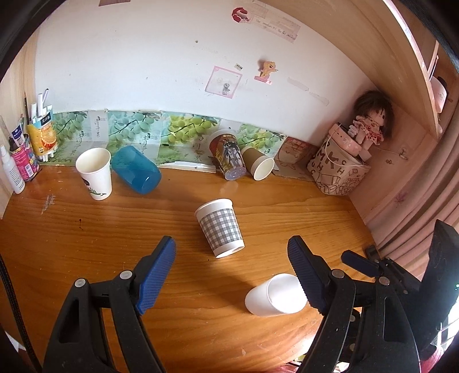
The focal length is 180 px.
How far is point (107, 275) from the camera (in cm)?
21.0
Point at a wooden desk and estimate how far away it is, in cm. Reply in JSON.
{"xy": [86, 238], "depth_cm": 23.1}
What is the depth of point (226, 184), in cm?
44.1
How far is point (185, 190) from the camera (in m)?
0.385
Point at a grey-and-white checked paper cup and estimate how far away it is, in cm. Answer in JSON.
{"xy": [220, 231], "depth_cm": 27.8}
